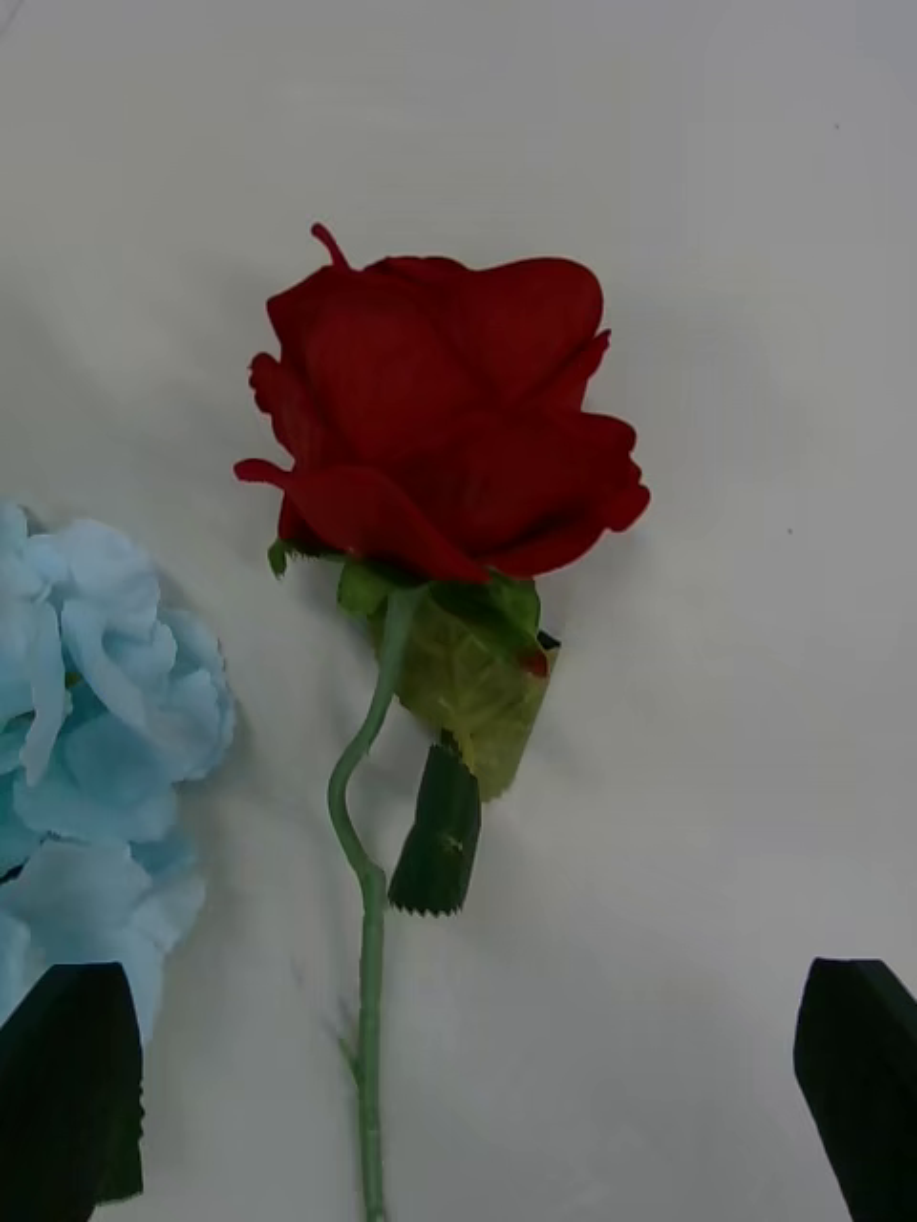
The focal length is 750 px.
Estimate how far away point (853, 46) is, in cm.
17.4
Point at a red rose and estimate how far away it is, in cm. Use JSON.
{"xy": [430, 417], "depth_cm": 12.7}
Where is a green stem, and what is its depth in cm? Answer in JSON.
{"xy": [400, 617], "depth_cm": 16.5}
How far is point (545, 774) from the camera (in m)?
0.20
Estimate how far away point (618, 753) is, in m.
0.20
